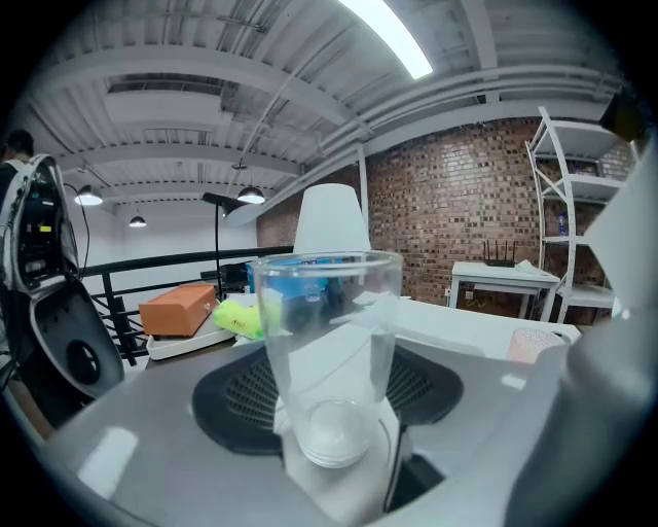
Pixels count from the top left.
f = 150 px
1. What is the distance between the camera and the surface at (239,186)? I need it in m. A rough figure will do.
Depth: 4.0 metres.
2. Which is closer to the camera if you compare the surface at (439,160) and the surface at (260,146)?
I'd say the surface at (439,160).
3. Guess how far the surface at (246,254) is from the lens. I need it in m. A rough figure will do.
Looks like 1.3 metres.
